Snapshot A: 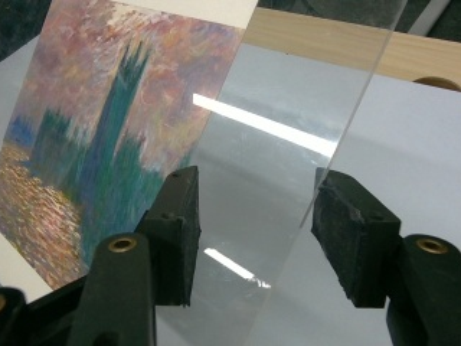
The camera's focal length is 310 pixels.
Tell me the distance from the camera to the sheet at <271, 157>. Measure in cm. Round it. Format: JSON {"estimate_cm": 9}
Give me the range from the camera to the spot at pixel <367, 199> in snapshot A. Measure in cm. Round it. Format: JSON {"estimate_cm": 8}
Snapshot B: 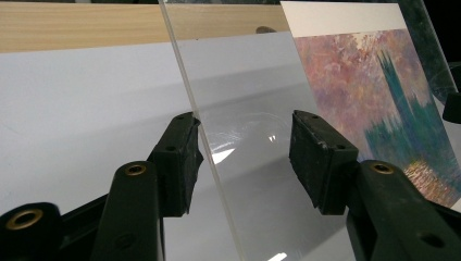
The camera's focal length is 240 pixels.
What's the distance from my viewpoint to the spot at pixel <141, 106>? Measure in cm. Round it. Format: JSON {"estimate_cm": 23}
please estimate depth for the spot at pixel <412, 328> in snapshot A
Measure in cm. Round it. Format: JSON {"estimate_cm": 6}
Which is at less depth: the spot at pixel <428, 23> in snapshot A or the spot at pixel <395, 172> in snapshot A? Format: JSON {"estimate": "spot at pixel <395, 172> in snapshot A"}
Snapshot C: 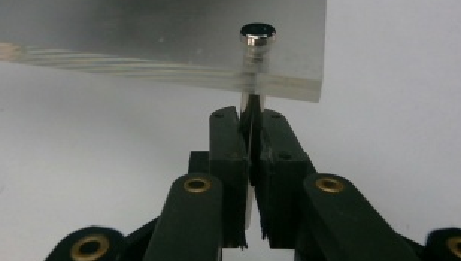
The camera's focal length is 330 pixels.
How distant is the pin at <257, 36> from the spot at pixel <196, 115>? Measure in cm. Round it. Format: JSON {"estimate_cm": 10}
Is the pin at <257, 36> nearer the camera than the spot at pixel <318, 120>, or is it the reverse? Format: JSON {"estimate": "pin at <257, 36>"}
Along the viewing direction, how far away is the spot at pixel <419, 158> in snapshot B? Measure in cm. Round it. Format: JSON {"estimate_cm": 18}
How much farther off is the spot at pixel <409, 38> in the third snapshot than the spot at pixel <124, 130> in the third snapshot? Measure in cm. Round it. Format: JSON {"estimate_cm": 3}
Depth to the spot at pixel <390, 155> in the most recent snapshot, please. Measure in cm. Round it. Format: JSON {"estimate_cm": 16}
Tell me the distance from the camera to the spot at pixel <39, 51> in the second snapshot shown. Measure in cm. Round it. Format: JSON {"estimate_cm": 22}
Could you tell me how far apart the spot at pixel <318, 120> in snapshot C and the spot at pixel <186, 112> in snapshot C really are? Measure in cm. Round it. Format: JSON {"estimate_cm": 7}
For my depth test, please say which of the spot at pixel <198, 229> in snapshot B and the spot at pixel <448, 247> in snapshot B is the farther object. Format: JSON {"estimate": "spot at pixel <198, 229> in snapshot B"}
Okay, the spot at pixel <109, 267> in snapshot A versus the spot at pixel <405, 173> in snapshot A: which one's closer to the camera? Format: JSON {"estimate": "spot at pixel <109, 267> in snapshot A"}
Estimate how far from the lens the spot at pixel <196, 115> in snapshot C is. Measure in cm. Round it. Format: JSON {"estimate_cm": 18}
